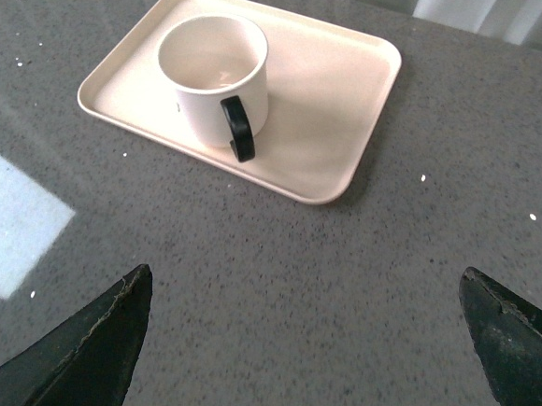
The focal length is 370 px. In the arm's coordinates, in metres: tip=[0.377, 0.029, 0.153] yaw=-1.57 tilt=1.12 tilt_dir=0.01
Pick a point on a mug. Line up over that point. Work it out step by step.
Mug: pixel (212, 56)
Spot straight below the gripper: (283, 381)
Gap right in the picture ≈ -0.073 m
Gap up in the picture ≈ 0.277 m
Picture right, in the arm's axes = (cos(yaw), sin(yaw)) = (cos(-1.57), sin(-1.57)) = (0.001, -1.000)
Picture up, in the arm's axes = (-sin(yaw), cos(yaw)) = (1.000, 0.001)
Move = gap right × picture right + gap up × picture up = -0.073 × (0.001, -1.000) + 0.277 × (1.000, 0.001) = (0.277, 0.073) m
New position = tip + move = (0.377, 0.029) + (0.277, 0.073) = (0.654, 0.102) m
Length of the move = √(0.277² + 0.073²) = 0.286 m
Lined up before the move (within 0.02 m)? 0.286 ≥ 0.02, so no
